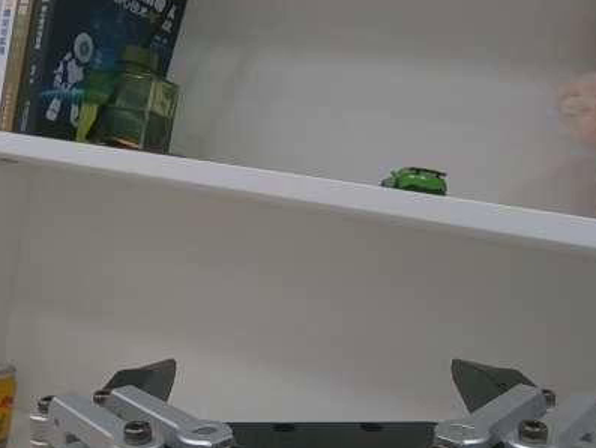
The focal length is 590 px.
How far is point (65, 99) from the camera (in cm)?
60.0
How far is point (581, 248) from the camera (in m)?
0.385
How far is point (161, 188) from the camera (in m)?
0.735
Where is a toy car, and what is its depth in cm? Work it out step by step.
Position in the image: (416, 181)
Endpoints: (389, 175), (446, 184)
Size in pixels = sqrt((446 - 389)^2 + (184 - 175)^2) = 58 px
Physical size ≈ 4.7 cm
Depth = focal length * physical size / size in pixels = 590 * 4.7 / 58 = 47.8 cm
